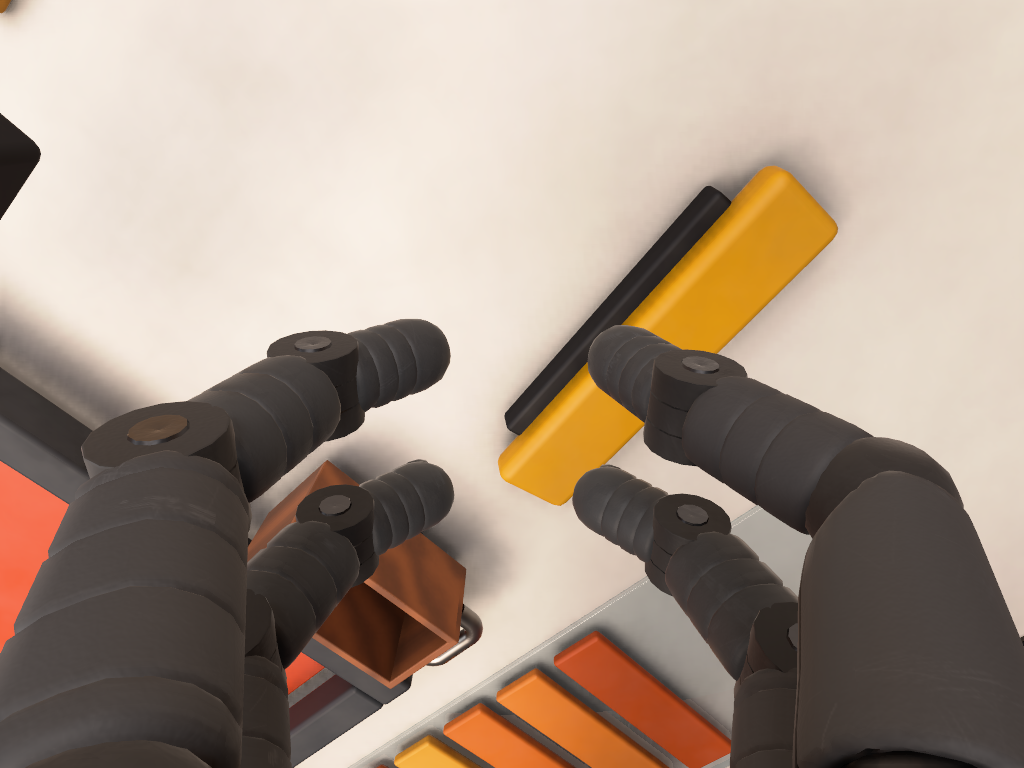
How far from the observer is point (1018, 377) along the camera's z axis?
34.3cm

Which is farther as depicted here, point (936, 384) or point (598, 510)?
point (936, 384)

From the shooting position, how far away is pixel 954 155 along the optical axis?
0.952ft

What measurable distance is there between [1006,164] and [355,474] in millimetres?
398

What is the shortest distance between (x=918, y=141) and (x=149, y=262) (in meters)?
0.403

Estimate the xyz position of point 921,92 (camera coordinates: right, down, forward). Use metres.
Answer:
(0.196, -0.139, 0.278)

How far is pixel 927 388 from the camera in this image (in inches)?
13.66

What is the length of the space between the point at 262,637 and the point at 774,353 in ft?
1.040

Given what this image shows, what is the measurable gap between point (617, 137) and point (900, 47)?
134mm

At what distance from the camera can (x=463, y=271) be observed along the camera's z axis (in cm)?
31.8

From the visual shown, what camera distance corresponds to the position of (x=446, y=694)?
1.545 feet

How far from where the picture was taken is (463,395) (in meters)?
0.351

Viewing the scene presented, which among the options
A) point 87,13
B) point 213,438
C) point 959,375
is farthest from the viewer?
point 959,375

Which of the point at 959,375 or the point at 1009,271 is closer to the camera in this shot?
the point at 1009,271

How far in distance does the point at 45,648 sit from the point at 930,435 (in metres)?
0.433

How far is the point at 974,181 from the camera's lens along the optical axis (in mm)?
296

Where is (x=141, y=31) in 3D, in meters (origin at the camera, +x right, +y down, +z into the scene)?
(-0.172, -0.163, 0.269)

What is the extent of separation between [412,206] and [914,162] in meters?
0.255

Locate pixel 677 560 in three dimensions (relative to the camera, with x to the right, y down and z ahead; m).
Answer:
(0.033, 0.035, 0.117)

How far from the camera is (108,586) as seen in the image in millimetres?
53

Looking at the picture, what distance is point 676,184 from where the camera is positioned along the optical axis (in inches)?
11.71

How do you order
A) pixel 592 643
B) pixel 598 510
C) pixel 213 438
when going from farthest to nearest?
pixel 592 643, pixel 598 510, pixel 213 438

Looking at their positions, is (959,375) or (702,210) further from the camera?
(959,375)
